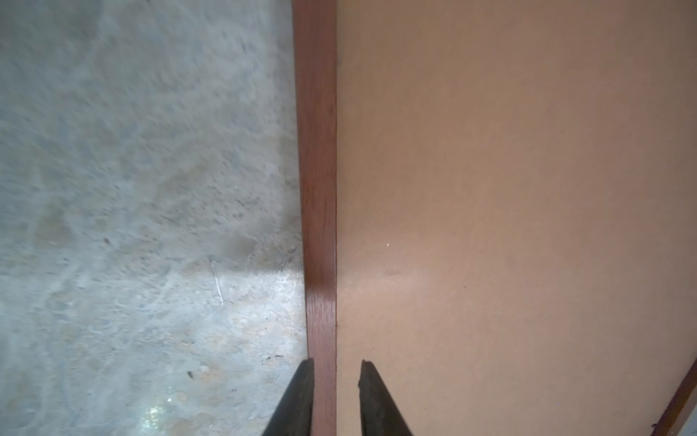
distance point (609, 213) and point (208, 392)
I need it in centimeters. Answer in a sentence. That's roughly 24.8 cm.
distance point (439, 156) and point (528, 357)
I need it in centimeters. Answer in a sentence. That's roughly 15.3 cm.
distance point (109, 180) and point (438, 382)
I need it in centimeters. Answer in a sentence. That's roughly 20.2 cm.
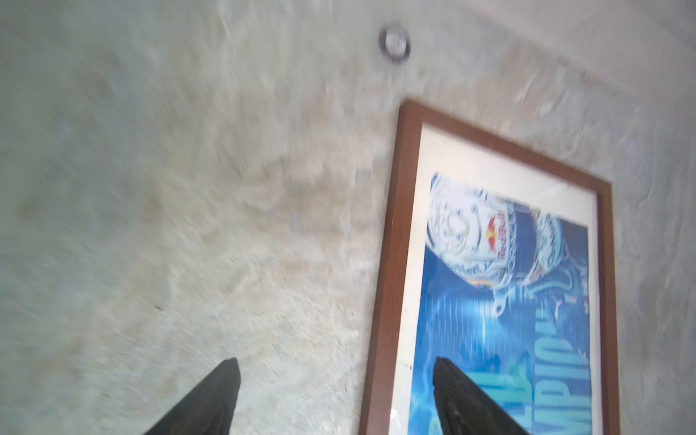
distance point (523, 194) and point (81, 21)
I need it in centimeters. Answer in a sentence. That's roughly 44.7 cm.
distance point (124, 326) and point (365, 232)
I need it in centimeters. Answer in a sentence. That's roughly 19.5 cm.
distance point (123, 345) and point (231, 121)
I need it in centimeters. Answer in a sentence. That's roughly 17.4 cm.
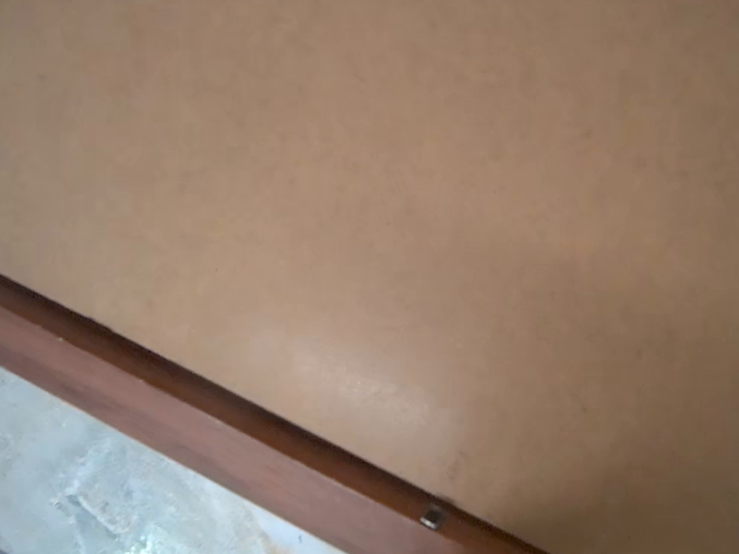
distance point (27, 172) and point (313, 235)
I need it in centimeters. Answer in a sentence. That's roughly 7.4 cm.
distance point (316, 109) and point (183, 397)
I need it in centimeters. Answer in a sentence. That's roughly 6.7 cm.
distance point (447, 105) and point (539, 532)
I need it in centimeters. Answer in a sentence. That's roughly 8.2 cm.
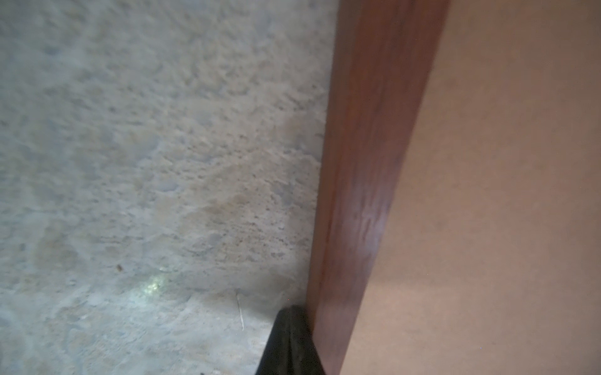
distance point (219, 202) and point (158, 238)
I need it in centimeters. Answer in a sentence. That's roughly 2.6 cm.
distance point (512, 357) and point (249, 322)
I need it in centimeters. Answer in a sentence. That's roughly 15.7 cm.
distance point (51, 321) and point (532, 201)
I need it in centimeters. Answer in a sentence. That's roughly 19.2 cm.
